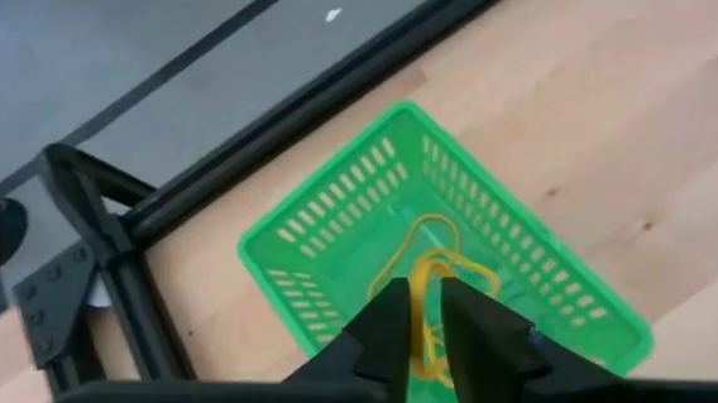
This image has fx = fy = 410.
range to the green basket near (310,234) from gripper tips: 12.5 centimetres
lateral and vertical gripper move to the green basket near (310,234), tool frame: left by 5.2 centimetres, down by 2.2 centimetres
